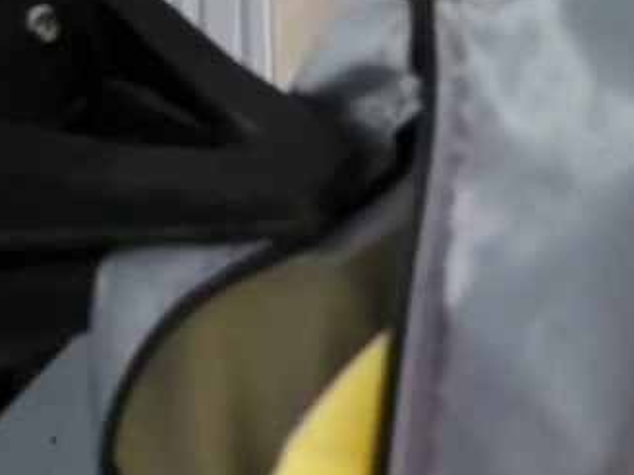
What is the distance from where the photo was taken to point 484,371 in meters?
0.092

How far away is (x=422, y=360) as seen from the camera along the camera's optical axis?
0.299 feet

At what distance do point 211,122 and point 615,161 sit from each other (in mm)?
76

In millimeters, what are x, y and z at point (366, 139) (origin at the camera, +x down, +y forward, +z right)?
(-14, 138, 7)

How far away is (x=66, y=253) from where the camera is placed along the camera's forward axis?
14.8 cm

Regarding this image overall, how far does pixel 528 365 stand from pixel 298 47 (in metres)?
0.240

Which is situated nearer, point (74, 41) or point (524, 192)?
point (524, 192)

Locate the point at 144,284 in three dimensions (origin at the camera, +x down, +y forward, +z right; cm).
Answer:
(0.6, 13.4, -2.4)

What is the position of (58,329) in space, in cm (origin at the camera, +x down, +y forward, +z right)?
(1.5, 15.6, -4.1)

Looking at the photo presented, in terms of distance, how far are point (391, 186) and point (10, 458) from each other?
38.1 centimetres

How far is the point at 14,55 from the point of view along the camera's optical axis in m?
0.156

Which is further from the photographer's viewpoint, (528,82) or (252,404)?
(252,404)

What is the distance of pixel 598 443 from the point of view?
0.295 feet

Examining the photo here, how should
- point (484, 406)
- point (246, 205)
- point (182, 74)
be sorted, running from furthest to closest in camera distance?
point (182, 74)
point (246, 205)
point (484, 406)

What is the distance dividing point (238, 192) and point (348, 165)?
0.016 metres

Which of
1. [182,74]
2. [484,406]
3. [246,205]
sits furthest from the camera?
[182,74]

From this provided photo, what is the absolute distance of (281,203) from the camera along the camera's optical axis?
0.131 meters

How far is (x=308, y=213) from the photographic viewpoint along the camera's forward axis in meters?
0.131

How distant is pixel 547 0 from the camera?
3.68 inches

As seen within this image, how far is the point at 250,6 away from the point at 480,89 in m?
0.265

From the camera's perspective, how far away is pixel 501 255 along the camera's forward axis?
94mm

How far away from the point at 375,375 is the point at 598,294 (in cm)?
2.3

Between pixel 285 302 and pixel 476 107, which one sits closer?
pixel 476 107
